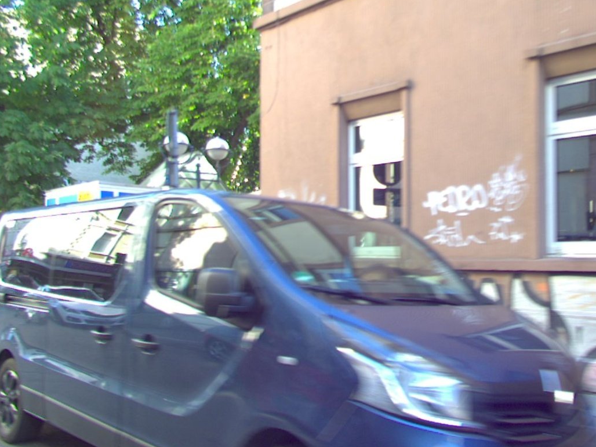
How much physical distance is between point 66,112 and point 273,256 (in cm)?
1670

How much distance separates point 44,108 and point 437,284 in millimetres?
17279

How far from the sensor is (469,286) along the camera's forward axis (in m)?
3.69

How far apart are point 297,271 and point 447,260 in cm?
166

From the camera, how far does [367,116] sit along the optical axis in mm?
7973

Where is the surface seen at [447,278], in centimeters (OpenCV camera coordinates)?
(97, 35, 365)

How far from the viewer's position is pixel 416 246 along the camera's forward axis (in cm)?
374

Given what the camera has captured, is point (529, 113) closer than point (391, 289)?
No

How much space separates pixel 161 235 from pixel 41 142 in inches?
641

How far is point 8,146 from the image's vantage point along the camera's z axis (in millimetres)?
18277

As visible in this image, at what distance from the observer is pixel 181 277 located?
12.4 feet

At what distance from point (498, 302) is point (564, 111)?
378 cm

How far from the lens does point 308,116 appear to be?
8.66 metres

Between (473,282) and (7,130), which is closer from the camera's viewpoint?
(473,282)

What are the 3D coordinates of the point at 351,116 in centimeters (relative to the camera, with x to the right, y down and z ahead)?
(78, -145, 814)

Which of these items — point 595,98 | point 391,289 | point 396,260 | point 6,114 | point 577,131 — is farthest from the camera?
point 6,114

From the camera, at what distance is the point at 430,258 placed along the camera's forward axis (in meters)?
3.64

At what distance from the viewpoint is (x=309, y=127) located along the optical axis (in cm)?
861

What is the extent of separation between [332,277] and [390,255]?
0.53 m

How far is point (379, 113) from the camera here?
7.84 metres

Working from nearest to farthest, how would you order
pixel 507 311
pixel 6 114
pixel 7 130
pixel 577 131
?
pixel 507 311
pixel 577 131
pixel 7 130
pixel 6 114

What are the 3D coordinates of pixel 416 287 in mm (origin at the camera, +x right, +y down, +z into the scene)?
(666, 346, 3155)
